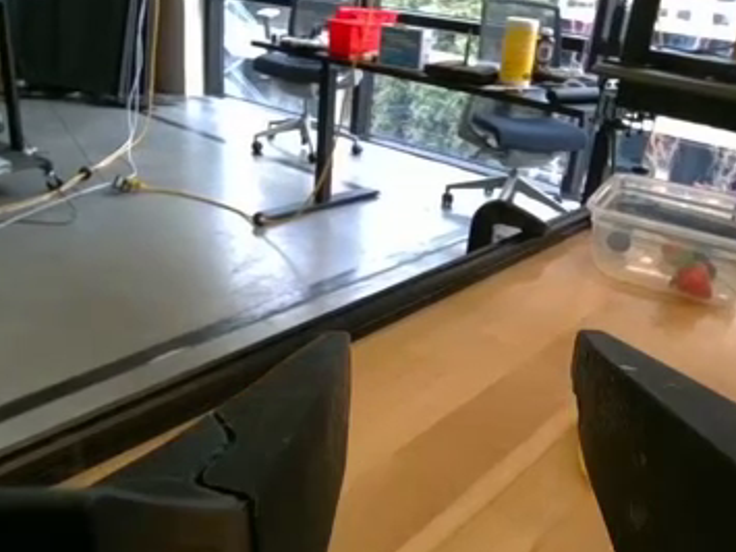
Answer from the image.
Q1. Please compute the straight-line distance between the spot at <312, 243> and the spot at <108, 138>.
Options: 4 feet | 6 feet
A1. 6 feet

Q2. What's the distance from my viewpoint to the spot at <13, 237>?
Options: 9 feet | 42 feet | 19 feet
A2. 9 feet

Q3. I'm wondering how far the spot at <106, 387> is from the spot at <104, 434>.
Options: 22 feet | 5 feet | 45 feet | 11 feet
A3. 5 feet

